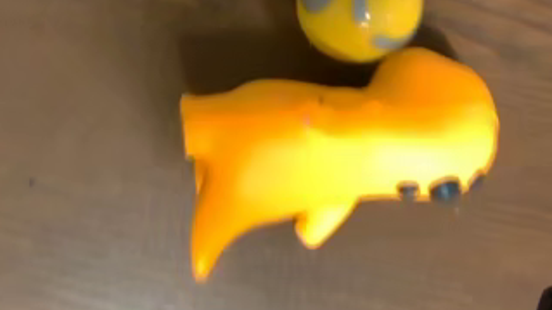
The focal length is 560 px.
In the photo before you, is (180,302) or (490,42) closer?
(180,302)

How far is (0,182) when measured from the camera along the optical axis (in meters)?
0.269

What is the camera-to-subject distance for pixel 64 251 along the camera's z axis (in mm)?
270

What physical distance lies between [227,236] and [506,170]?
0.512 feet

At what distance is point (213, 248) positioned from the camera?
0.767 ft

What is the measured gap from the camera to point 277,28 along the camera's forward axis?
28.9 cm

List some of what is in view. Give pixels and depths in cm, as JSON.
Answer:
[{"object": "yellow toy", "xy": [338, 153], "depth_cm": 22.2}]

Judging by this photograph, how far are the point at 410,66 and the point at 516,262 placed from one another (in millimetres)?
123

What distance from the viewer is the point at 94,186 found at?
0.273 metres

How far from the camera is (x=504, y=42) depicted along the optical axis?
302mm

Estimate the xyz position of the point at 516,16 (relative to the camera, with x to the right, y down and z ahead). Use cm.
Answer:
(13.0, -7.5, 30.4)

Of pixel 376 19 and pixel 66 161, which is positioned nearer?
pixel 376 19

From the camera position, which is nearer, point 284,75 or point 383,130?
point 383,130

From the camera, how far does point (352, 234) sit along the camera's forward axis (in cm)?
28.6

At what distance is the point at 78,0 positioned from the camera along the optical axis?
27.8 cm

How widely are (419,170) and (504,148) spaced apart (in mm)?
91

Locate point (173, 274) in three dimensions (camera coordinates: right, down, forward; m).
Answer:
(-0.050, 0.058, 0.275)

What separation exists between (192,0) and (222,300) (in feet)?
0.495
